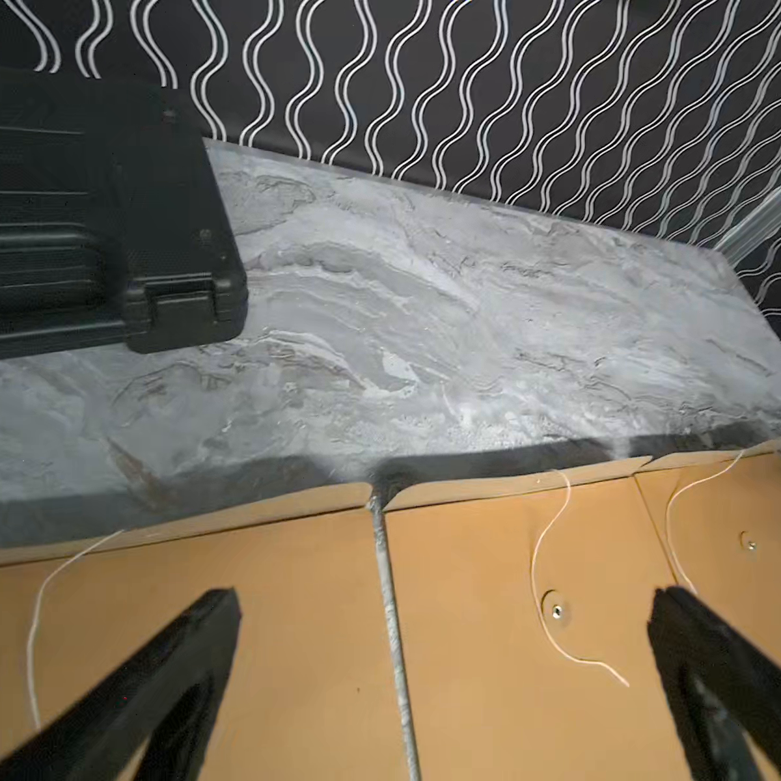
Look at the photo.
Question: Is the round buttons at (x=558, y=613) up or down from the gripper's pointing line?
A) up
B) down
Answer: B)

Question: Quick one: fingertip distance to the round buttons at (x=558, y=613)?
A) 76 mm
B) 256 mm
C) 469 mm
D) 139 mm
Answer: B)

